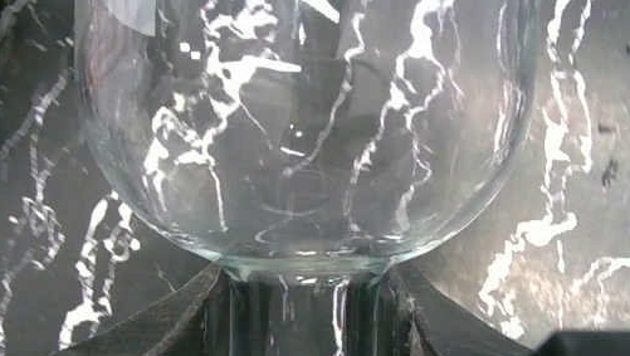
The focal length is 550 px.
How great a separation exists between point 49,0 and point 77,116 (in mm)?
82

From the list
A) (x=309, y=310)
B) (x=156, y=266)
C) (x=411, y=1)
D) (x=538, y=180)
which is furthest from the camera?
(x=156, y=266)

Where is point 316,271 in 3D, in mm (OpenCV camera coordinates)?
(0, 16, 96)

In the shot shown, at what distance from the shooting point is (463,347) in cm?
7.7

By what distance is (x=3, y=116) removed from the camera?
11.93 inches

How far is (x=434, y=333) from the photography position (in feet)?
0.277

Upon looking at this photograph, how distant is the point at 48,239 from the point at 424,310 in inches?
9.07

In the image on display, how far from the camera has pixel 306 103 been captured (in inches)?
3.12

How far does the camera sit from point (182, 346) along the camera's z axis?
0.084 metres

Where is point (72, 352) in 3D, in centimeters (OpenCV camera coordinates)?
(-3.6, 2.6, 8.1)

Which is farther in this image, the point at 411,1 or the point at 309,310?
the point at 309,310

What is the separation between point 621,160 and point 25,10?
323 millimetres

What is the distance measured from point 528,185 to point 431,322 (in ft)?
0.487

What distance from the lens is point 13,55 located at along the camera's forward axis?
0.315m

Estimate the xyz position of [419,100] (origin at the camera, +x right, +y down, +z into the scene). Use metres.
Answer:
(0.016, -0.012, 0.081)

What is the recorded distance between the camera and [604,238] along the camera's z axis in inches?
8.11

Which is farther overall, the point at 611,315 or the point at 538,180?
the point at 538,180

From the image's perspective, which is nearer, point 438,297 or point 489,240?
point 438,297

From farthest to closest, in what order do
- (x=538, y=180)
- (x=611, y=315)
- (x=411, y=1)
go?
(x=538, y=180) > (x=611, y=315) > (x=411, y=1)

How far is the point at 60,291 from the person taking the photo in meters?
0.260

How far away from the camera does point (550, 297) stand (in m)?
0.204

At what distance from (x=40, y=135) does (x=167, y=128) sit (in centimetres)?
23.9
